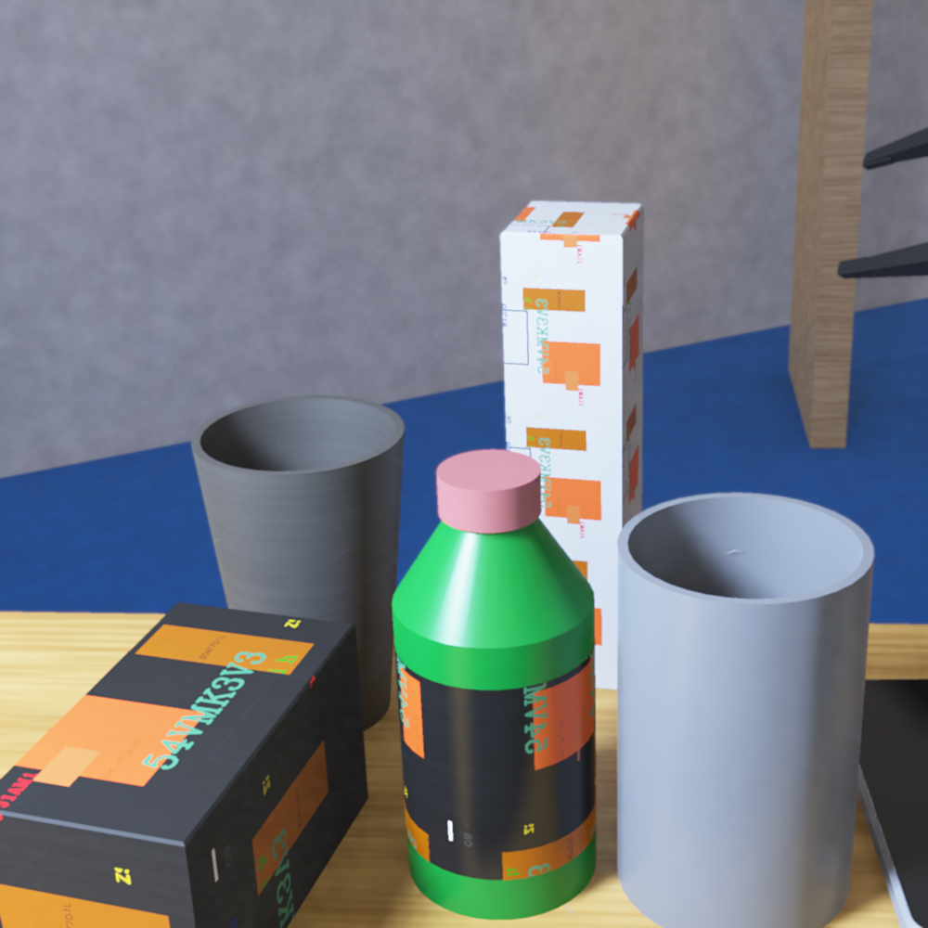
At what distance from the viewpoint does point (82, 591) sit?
2.563 m

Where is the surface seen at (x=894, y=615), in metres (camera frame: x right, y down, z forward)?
(0.657, 0.232, 2.385)

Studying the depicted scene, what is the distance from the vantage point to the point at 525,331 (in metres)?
0.546

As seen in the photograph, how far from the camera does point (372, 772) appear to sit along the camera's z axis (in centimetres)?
54.9

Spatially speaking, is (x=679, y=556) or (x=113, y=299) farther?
(x=113, y=299)

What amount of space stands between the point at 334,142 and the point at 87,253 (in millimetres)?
528

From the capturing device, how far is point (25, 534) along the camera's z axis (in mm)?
2774

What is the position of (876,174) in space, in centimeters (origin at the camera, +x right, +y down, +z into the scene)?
(96.5, -67.8, 365.4)

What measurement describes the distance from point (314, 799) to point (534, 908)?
0.075 m

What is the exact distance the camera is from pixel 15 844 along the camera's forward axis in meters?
0.421

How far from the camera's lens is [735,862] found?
17.61 inches

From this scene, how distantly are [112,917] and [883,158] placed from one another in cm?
53.3

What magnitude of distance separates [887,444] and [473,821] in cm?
267.6

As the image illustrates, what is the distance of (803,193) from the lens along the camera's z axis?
10.254ft

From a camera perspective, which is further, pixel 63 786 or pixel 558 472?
pixel 558 472

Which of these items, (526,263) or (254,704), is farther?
(526,263)

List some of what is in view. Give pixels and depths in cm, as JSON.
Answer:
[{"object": "bottle", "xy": [496, 700], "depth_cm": 44.4}, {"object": "box", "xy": [579, 381], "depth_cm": 54.8}]

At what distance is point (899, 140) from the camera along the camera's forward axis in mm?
759
